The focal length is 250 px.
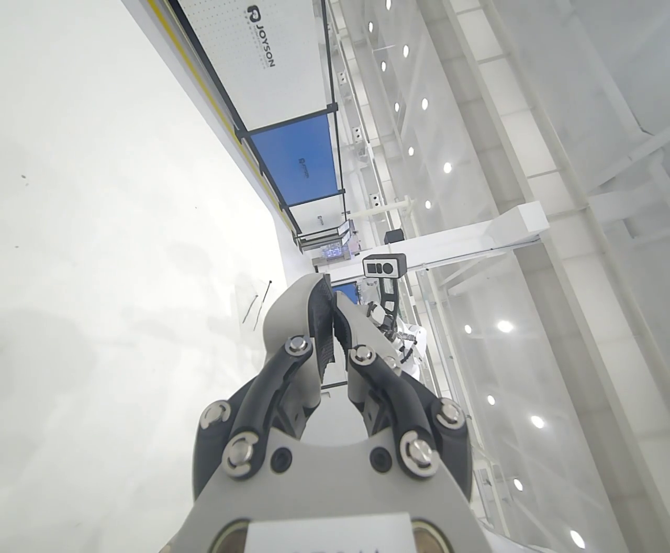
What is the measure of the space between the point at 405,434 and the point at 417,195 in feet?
16.24

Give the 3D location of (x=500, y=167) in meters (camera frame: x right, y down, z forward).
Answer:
(2.024, -1.434, 2.782)

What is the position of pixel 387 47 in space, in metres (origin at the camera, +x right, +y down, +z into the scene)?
(1.038, -4.231, 4.093)

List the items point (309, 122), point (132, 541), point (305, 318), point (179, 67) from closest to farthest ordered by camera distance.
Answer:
1. point (305, 318)
2. point (132, 541)
3. point (179, 67)
4. point (309, 122)

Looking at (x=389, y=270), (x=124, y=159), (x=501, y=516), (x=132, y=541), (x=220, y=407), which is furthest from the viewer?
(x=501, y=516)

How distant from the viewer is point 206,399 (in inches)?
11.59

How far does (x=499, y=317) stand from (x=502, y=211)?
4.613 ft

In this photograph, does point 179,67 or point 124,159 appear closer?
point 124,159

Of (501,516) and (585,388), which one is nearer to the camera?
(585,388)

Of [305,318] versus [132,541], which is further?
[132,541]

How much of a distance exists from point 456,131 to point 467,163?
19.53 inches

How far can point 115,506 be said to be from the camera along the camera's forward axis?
0.16 meters

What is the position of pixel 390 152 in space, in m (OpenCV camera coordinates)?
(1.219, -2.661, 4.673)

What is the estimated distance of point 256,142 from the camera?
235.2 cm

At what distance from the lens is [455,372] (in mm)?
4518

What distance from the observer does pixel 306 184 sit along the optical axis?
304.2 cm

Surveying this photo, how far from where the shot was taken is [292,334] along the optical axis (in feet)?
0.34

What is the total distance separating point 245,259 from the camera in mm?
518

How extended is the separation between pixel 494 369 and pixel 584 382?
4.088 ft

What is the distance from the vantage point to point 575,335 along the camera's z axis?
7.663ft

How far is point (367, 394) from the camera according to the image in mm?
87

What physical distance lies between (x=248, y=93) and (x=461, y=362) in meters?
4.82

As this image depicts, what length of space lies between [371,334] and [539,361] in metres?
3.68
